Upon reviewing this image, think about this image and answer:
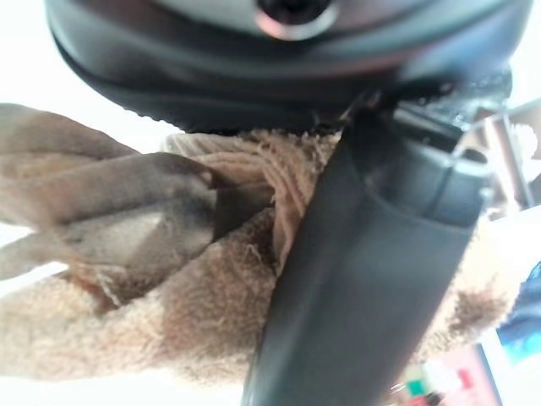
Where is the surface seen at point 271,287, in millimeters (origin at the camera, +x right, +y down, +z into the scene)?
(-3, 22, 76)

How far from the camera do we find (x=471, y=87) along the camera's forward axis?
2.00 inches

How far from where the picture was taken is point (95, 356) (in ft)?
0.219

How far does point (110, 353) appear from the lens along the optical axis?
67mm

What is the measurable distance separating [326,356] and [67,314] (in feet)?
0.231

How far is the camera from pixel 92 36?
0.046 metres

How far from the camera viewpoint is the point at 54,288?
0.071 metres

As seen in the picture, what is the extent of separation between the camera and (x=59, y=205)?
7.6cm

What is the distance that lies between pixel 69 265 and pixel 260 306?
0.057m

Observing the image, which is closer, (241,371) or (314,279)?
(314,279)

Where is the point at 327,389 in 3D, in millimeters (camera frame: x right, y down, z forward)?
(11, 44, 64)

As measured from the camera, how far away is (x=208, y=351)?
7.4cm

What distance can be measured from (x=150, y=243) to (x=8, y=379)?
49 millimetres

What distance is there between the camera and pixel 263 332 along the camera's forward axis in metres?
0.069

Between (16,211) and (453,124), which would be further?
(16,211)

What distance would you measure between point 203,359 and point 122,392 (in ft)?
0.404

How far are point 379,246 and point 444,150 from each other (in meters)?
0.023

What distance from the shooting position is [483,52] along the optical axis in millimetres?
43

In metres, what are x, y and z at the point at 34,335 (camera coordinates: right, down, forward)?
(-0.066, 0.032, 0.067)

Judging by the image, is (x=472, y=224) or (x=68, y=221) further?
(x=68, y=221)

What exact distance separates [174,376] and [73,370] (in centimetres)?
2.6
